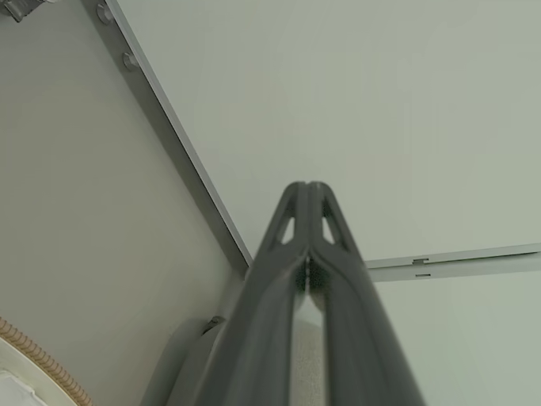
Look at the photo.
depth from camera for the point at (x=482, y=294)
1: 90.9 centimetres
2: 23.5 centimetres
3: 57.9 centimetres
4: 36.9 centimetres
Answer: 1
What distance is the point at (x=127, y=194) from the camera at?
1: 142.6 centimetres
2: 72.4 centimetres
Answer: 2
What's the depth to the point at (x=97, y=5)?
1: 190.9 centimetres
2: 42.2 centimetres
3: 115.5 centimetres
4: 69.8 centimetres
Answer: 4
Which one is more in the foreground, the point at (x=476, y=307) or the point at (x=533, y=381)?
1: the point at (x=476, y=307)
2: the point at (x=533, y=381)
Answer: 1
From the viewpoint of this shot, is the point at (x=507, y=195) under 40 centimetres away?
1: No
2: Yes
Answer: 1
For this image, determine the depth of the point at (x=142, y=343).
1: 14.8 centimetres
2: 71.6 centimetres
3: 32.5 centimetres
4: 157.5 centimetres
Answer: 2
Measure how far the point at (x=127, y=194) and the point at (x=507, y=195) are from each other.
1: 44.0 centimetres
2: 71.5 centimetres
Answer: 2
